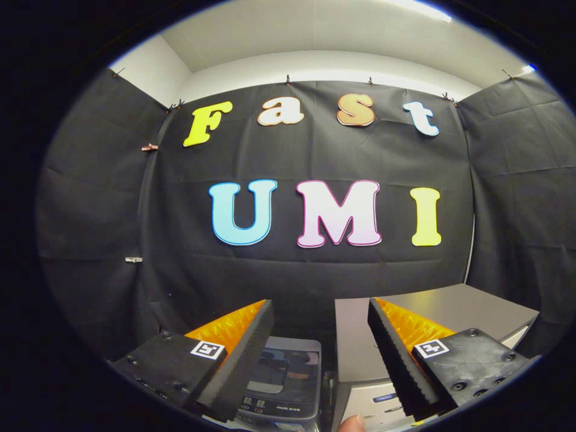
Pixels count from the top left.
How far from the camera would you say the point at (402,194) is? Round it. Depth: 77 cm.
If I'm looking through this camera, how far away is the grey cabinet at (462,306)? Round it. About 23 cm from the camera.
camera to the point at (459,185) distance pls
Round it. 70 cm or so.
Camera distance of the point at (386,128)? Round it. 81 cm.
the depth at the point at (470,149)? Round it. Roughly 68 cm.
